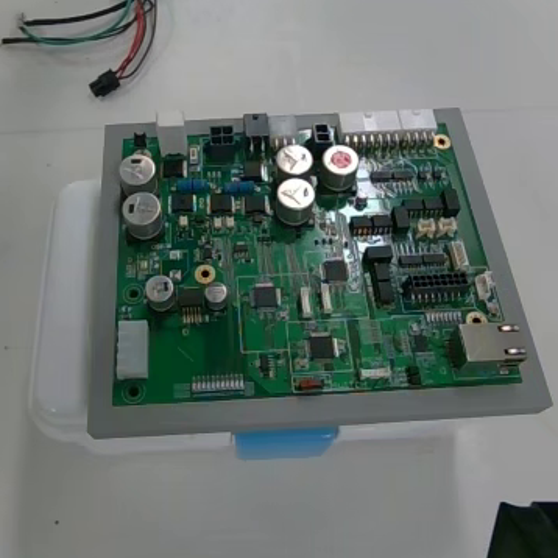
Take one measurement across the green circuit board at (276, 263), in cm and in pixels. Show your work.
True size ~ 16.8 cm
Edges: (117, 272), (484, 253)
Apparent size = sqrt((484 - 117)**2 + (272 - 253)**2) = 367 px
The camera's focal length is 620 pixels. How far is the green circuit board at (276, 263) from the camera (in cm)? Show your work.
Distance from the camera = focal length * true size / apparent size = 620 * 16.8 / 367 = 28.4 cm
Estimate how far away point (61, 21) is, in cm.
57.5
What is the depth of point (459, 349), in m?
0.253
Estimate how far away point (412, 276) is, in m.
0.273
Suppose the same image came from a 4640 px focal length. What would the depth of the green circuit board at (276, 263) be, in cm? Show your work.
Distance from the camera = focal length * true size / apparent size = 4640 * 16.8 / 367 = 212.4 cm
